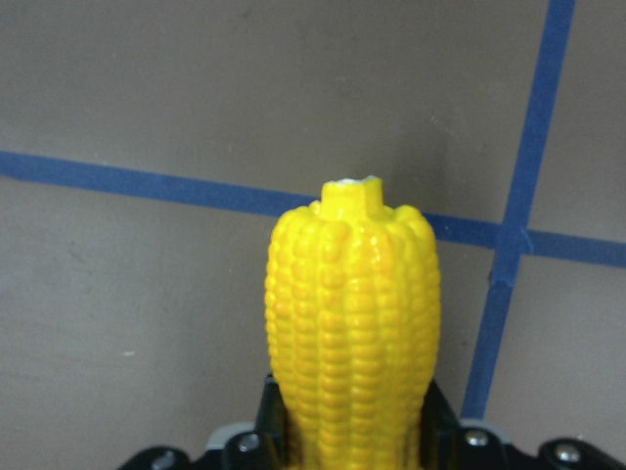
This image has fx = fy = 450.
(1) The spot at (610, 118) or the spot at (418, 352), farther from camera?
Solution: The spot at (610, 118)
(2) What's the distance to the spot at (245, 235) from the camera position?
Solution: 0.176 metres
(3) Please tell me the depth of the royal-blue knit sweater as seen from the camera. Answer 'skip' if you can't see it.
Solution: skip
